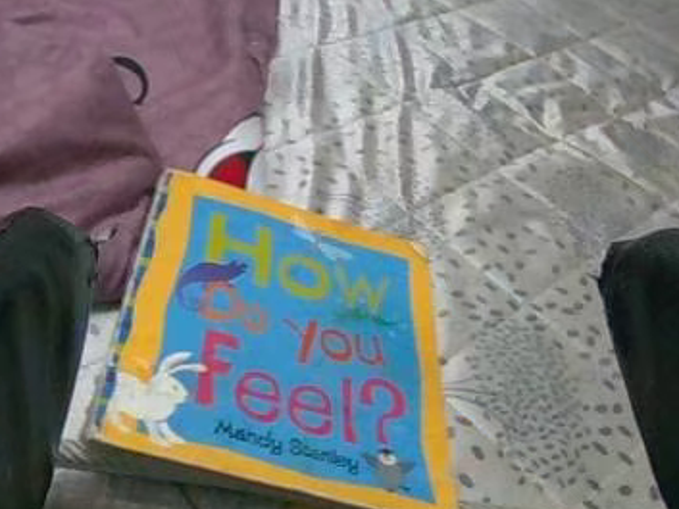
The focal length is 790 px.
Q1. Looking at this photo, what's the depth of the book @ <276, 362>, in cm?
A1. 37.7 centimetres

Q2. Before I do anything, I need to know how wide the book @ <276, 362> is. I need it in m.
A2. 0.165 metres

